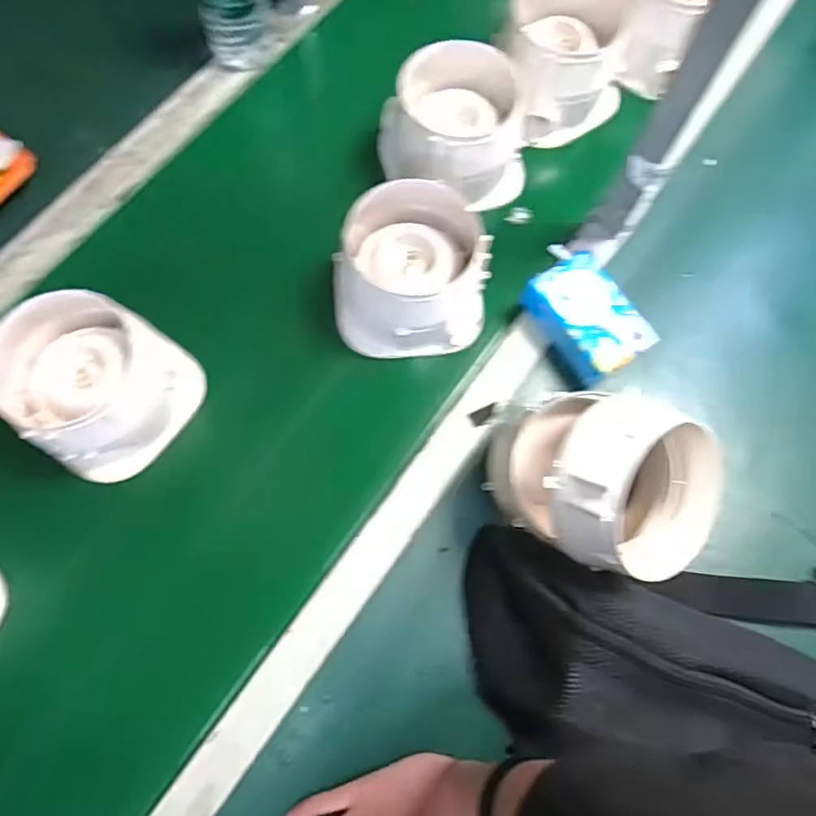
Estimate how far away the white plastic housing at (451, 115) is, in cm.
58.0
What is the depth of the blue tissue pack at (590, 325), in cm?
54.8
